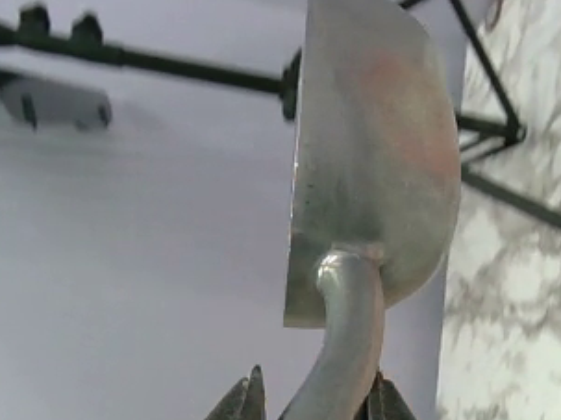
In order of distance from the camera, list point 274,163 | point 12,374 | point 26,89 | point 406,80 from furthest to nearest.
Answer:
1. point 274,163
2. point 12,374
3. point 26,89
4. point 406,80

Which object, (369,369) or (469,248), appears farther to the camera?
(469,248)

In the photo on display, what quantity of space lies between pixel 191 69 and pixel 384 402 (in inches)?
22.55

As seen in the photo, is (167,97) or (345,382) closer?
(345,382)

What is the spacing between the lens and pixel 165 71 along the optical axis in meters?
0.664

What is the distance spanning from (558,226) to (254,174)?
44.0 centimetres

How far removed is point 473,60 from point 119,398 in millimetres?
583

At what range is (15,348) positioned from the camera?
794 mm

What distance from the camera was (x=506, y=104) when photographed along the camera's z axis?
0.681m

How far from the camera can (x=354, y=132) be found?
0.161 metres

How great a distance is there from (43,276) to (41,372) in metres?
0.106

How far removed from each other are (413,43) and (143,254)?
0.690 meters

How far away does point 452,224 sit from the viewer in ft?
0.559

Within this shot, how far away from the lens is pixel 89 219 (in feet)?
2.778

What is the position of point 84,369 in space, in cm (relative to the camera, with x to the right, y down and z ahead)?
(-21.3, 17.4, 79.8)

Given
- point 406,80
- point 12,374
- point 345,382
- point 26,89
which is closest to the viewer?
point 345,382

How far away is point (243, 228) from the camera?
86.9 centimetres

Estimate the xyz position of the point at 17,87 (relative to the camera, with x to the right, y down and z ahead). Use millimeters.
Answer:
(-177, -81, 523)

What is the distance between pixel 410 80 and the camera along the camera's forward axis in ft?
0.577

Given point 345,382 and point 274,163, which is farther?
point 274,163

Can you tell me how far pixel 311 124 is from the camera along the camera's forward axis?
15.8 cm

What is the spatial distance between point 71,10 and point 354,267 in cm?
85.4

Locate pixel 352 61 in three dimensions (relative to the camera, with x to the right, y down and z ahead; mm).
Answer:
(17, -33, 170)
